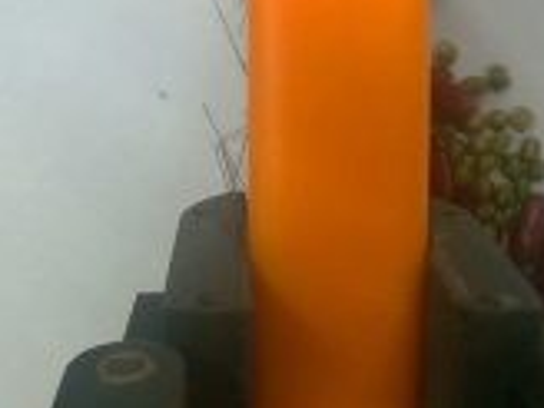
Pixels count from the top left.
The spot at pixel (44, 386) is further than the spot at pixel (233, 349) by how much? 11.9 cm.
The spot at pixel (154, 28) is further than the spot at pixel (346, 263) by how much? 9.7 cm.
The spot at pixel (512, 154) is further than the spot at pixel (290, 71) by how much? 6.6 cm.
The spot at pixel (154, 28) to the spot at pixel (346, 263), how far? My estimate is 11.4 cm.
Estimate the distance that separates the spot at pixel (290, 71) and the spot at pixel (210, 260). Just about 2.3 cm.
Guess how far the spot at pixel (210, 260) is from the lens. Somewhere near 8.2 cm.
